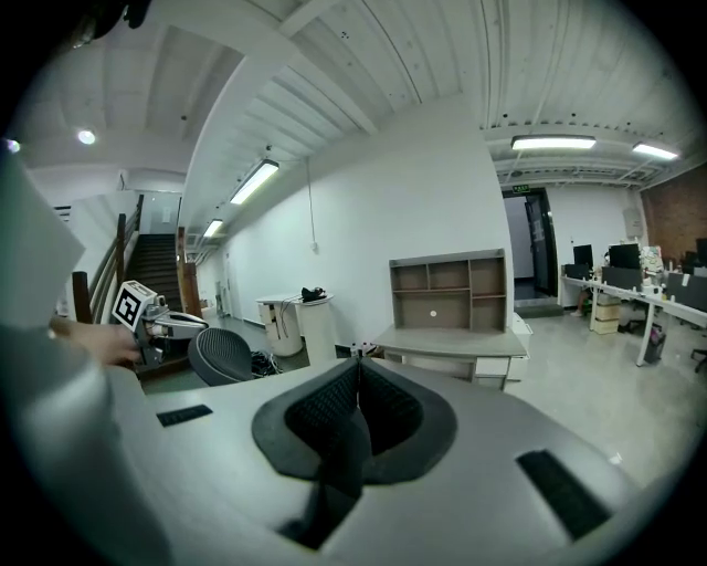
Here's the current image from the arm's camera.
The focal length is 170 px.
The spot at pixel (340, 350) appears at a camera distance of 199.6cm.
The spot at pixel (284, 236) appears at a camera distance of 245.1cm.
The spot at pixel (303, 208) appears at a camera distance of 217.4cm.
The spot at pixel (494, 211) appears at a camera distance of 104.3cm.
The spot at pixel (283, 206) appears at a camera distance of 242.4cm.
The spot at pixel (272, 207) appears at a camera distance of 260.3cm.
